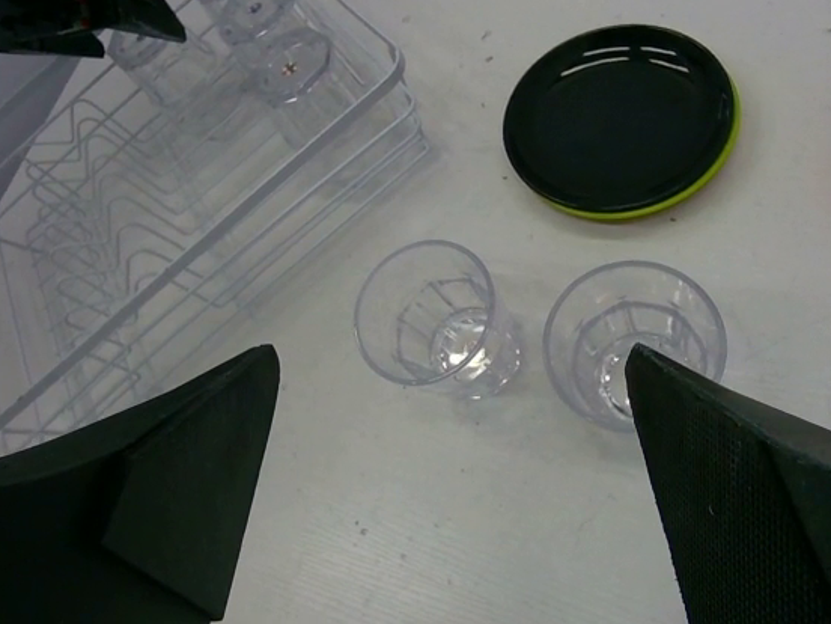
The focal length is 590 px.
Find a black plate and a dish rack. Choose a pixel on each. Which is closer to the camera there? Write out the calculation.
Black plate: at (619, 121), depth: about 40.1 cm
Dish rack: at (142, 229), depth: about 57.0 cm
Comparison: 40.1 < 57.0
Closer: black plate
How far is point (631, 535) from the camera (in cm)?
32.3
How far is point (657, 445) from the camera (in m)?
0.128
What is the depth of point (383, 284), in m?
0.347
